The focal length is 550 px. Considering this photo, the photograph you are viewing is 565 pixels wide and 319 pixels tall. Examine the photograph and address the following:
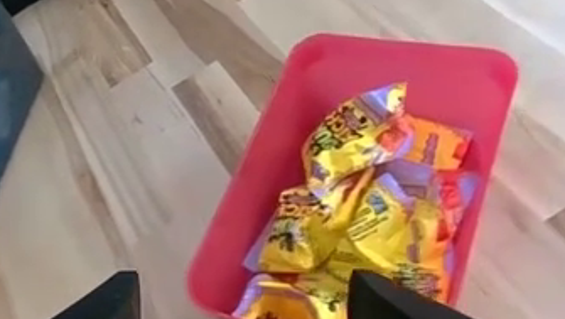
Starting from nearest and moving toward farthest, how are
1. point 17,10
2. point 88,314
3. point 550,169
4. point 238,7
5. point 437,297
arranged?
point 88,314 → point 437,297 → point 550,169 → point 238,7 → point 17,10

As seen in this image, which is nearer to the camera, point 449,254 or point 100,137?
point 449,254

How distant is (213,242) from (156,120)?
172mm

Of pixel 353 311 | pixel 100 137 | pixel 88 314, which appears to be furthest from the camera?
pixel 100 137

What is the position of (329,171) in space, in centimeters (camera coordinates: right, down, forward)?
(2.6, 0.7, 32.2)

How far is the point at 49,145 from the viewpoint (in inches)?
17.35

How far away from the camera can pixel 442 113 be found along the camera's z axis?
1.183ft

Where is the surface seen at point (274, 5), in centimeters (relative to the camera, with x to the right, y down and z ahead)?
(-0.9, -12.9, 47.5)

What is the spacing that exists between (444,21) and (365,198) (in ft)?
0.582

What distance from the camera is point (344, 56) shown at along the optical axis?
34.9 centimetres

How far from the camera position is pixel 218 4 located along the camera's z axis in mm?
493

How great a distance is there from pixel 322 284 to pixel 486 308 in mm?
86

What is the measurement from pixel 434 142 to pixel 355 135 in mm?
60

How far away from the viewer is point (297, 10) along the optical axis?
46.5 cm

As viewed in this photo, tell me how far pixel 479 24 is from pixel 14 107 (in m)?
0.372

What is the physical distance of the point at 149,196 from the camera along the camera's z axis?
15.40 inches

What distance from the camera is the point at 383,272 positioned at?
28.6cm

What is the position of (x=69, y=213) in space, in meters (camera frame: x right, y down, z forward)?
(-0.162, 0.041, 0.397)

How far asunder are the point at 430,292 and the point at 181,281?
0.157 m

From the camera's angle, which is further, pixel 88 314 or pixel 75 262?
pixel 75 262

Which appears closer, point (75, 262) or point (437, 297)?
point (437, 297)

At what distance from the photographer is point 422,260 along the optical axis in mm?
280

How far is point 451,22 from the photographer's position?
1.388 feet
